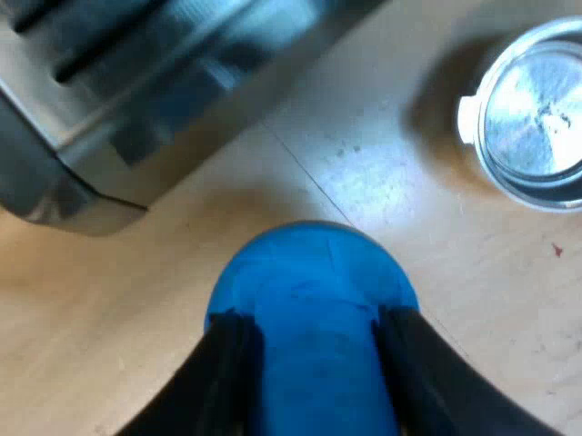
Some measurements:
**How far does the point at x=228, y=341 lie from the point of view of this shot in centimetres? Just the number.**
10.1

**Could you estimate how far the point at x=120, y=42 is from the camera in centimetres? Just the number.**
14.1

**At what distance from the camera does the point at x=486, y=309 appear in centimetres? Just the number.**
21.9

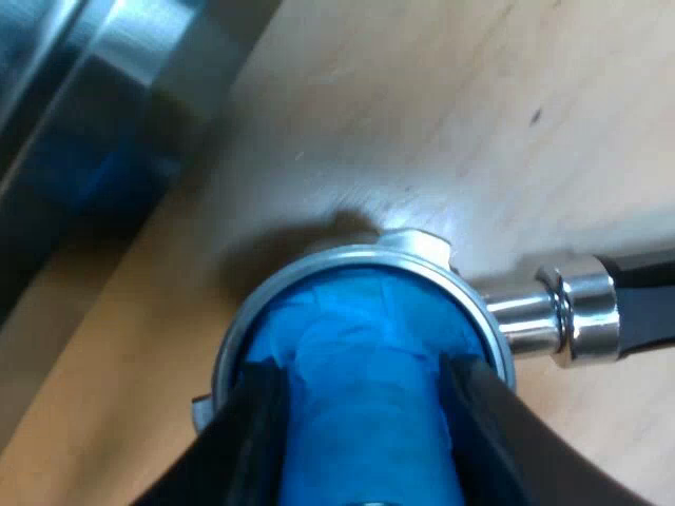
**How far does the point at x=481, y=381 lie from the point of view of this shot in centimetres? Just the number.**
10.4

**Could you estimate how far the point at x=152, y=312 is from the camera in centimetres? Just the number.**
14.5

**At what distance from the camera does the point at x=220, y=93 appear in centimetres? Just the number.**
13.9

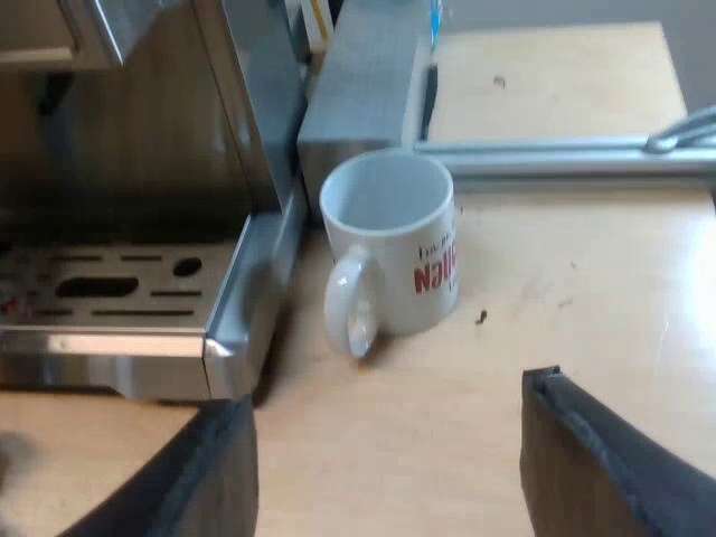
**How far does the point at x=523, y=66 lie from the point of view of this shot in centimetres? Just the number.**
67.3

**Could you estimate how far the point at x=255, y=371 is from the camera in centimetres? Just the number.**
41.7

**At what distance from the camera does the point at x=342, y=487 appear in centimetres? Just the number.**
38.4

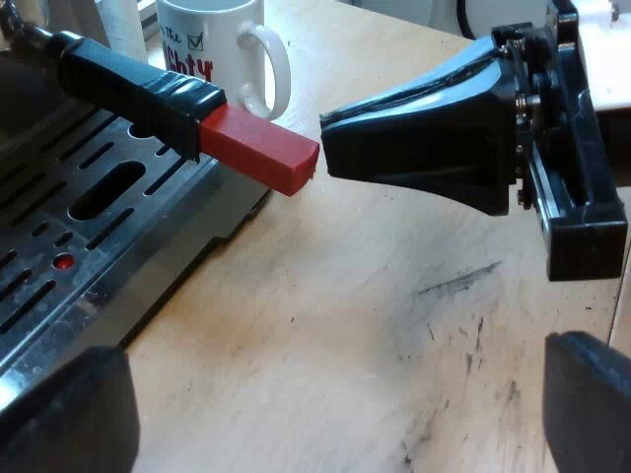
**How far does the point at x=400, y=277 lie from the point of view of this shot in centimetres? Just the number.**
39.4

**Could you estimate how far the point at x=135, y=342 is from the camera in centimetres? Just the number.**
34.9

**At what distance from the camera does the point at x=224, y=337 appear in centimetres? Just the number.**
35.5

